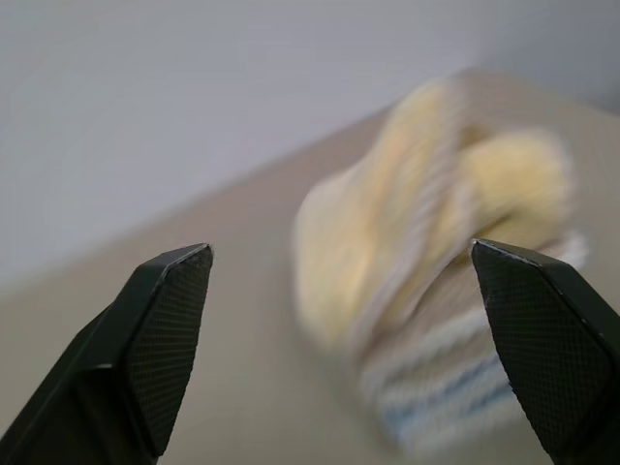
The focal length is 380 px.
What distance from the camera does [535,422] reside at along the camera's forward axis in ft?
0.25

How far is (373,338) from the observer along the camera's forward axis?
0.594 feet

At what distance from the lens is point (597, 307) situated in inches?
2.61

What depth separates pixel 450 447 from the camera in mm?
194

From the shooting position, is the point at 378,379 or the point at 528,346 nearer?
the point at 528,346

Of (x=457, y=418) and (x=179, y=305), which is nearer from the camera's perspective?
(x=179, y=305)

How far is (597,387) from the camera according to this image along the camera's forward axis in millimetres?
61

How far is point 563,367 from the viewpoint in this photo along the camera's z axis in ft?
0.22

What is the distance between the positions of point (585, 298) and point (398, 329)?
118mm

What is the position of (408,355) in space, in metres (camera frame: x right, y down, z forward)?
(0.052, 0.062, 0.191)

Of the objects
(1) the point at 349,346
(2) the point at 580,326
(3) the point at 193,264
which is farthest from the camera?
(1) the point at 349,346

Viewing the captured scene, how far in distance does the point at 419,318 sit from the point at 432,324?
12 mm

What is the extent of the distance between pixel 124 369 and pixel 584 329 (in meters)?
0.07

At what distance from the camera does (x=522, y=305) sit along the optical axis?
0.08 m

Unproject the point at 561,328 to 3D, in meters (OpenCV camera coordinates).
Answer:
(0.046, 0.017, 0.068)

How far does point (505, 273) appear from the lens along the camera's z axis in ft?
0.29

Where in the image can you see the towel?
(418, 222)

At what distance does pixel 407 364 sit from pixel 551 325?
0.432ft
